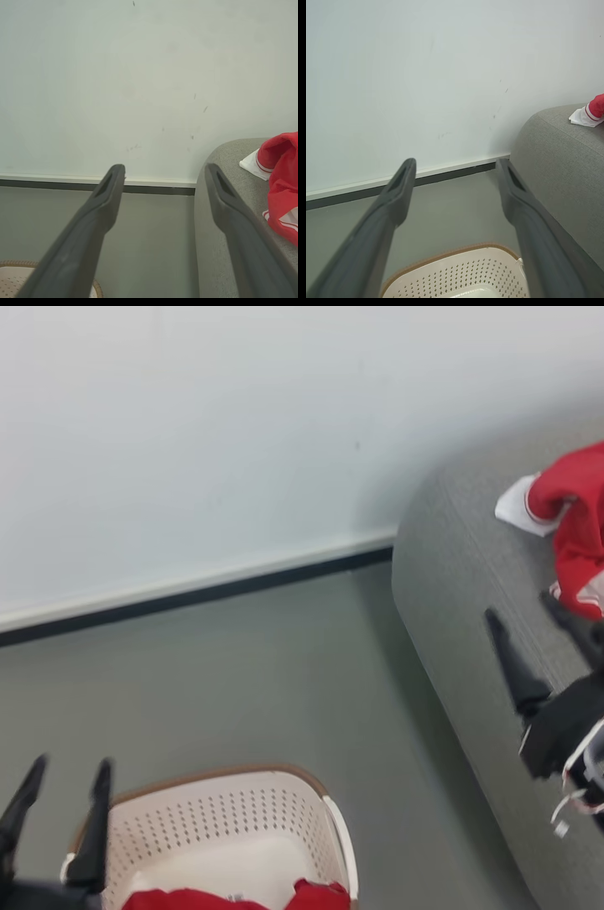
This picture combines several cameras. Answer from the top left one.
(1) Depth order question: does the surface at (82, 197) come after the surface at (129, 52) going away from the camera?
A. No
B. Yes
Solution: B
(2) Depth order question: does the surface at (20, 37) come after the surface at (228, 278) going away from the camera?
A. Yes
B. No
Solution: A
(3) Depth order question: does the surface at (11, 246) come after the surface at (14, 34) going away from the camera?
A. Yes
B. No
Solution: A
